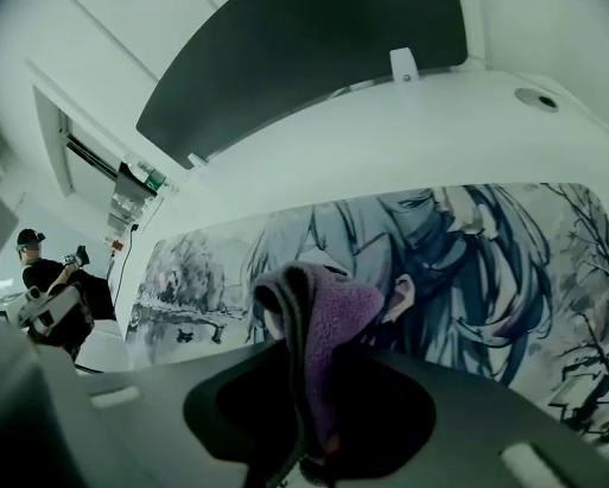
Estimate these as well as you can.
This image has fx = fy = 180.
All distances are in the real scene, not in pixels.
### I'd like to know the distance between the spot at pixel (406, 369) and the spot at pixel (243, 114). No need to be exact.
approximately 496 millimeters

### What's the range from the camera to the spot at pixel (406, 369)? No need to be exact.
approximately 56 millimeters

### Distance between the spot at pixel (215, 116) and the spot at pixel (233, 151) please
No need to be exact.
approximately 97 millimeters

### The spot at pixel (181, 265) and the spot at pixel (351, 144): distance? No need to be exact.
approximately 328 millimeters

### Depth-wise, the spot at pixel (233, 151) or the spot at pixel (280, 189): which comes first?
the spot at pixel (280, 189)

### Is the spot at pixel (351, 144) in excess of 260 millimeters from the lens?
no

